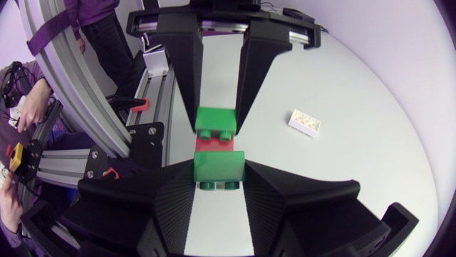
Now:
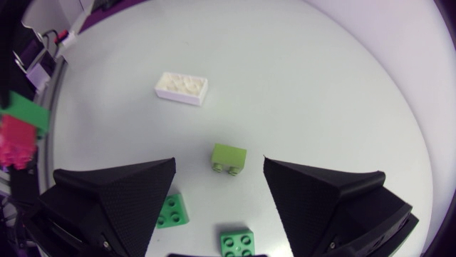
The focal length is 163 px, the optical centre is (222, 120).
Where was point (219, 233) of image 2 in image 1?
hidden
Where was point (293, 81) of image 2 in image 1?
[360, 134]
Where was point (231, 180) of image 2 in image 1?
hidden
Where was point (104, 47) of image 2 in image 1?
[223, 66]
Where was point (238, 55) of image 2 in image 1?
[330, 109]
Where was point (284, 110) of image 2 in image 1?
[354, 151]
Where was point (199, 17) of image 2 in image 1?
[301, 70]
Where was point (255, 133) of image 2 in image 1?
[340, 160]
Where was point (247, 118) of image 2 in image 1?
[336, 151]
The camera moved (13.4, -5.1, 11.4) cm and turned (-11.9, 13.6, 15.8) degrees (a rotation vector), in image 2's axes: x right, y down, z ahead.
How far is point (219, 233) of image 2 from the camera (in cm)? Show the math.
In image 1: hidden, so can't triangulate
Estimated depth ≈ 13.5 cm
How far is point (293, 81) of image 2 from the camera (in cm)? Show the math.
In image 1: (360, 134)
Lens distortion: too large to triangulate
Estimated depth ≈ 24.1 cm
